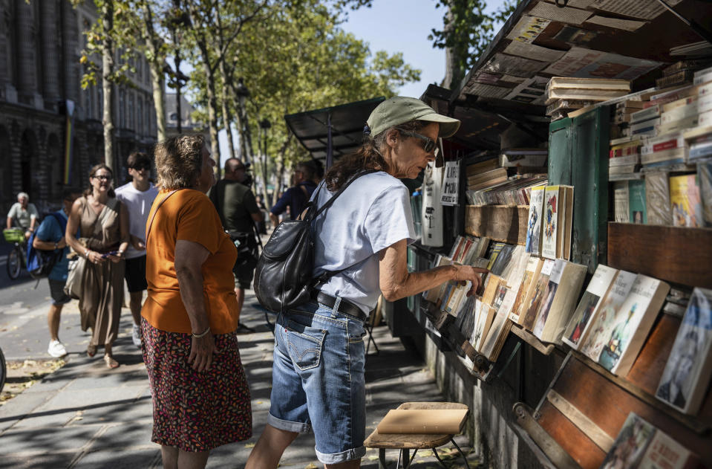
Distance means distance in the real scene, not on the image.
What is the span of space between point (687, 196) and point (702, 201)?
0.09 meters

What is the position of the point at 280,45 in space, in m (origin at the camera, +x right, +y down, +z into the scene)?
(-3.42, -8.51, 30.09)

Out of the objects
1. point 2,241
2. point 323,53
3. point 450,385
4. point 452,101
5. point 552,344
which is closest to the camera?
point 552,344

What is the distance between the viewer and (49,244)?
7.39 meters

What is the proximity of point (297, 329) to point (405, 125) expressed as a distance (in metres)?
0.92

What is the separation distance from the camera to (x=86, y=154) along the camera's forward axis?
47.8 m

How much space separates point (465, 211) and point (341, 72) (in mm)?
37591

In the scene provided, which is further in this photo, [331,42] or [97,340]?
[331,42]

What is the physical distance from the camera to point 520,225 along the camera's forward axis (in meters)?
3.21

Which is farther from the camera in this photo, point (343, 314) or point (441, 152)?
point (441, 152)

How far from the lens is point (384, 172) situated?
260cm

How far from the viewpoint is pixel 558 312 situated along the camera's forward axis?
2.40 meters

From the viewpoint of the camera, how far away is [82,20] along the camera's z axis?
47.3 m

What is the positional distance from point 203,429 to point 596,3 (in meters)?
2.50

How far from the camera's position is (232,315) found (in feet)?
10.9

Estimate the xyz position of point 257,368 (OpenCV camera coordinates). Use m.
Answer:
(-0.99, 1.34, 6.70)

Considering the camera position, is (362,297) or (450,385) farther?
(450,385)

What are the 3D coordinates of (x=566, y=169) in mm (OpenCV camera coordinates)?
(834, -256, 2646)

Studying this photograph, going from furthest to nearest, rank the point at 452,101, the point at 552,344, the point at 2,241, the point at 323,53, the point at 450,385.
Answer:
the point at 323,53 → the point at 2,241 → the point at 450,385 → the point at 452,101 → the point at 552,344

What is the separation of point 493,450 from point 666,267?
2.23 metres

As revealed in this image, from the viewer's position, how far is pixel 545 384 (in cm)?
283

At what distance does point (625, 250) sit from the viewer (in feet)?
7.08

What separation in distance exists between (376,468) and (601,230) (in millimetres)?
2446
